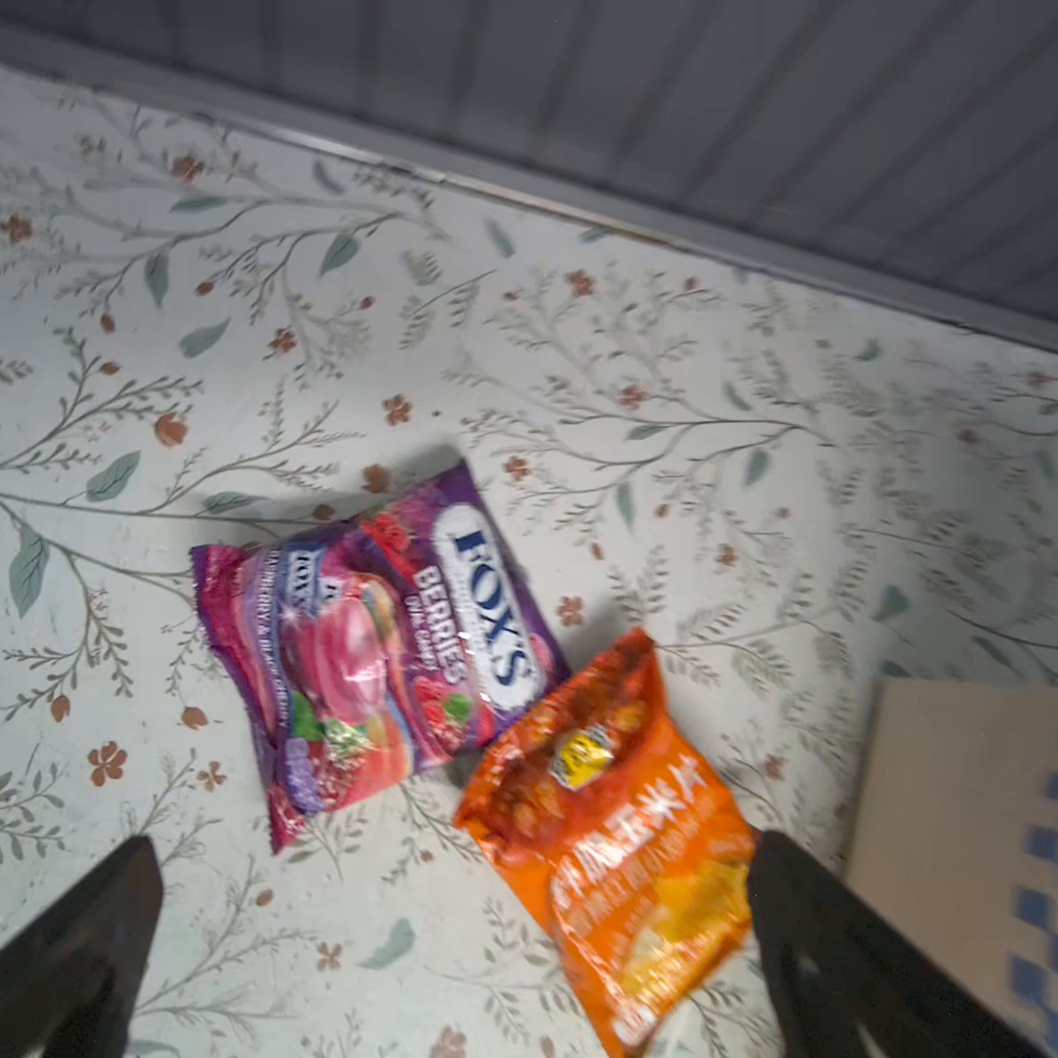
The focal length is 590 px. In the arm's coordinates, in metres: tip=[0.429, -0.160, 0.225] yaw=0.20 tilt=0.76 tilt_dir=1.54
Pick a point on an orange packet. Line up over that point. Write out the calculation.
Orange packet: pixel (602, 817)
Spot straight below the gripper: (361, 768)
Offset right in the picture: about 0.110 m
Offset up in the picture: about -0.022 m
Picture right, in the arm's axes = (cos(yaw), sin(yaw)) = (cos(0.20), sin(0.20)) = (0.980, 0.199)
Picture up, in the arm's axes = (-sin(yaw), cos(yaw)) = (-0.199, 0.980)
Move = offset right * picture right + offset up * picture up = 0.110 * (0.980, 0.199) + (-0.022) * (-0.199, 0.980) = (0.112, 0.000) m
New position = tip + move = (0.429, -0.160) + (0.112, 0.000) = (0.541, -0.160) m
Distance to move = sqrt(0.112^2 + 0.000^2) = 0.112 m
Lined up already (within 0.02 m)? 0.112 >= 0.02, so no
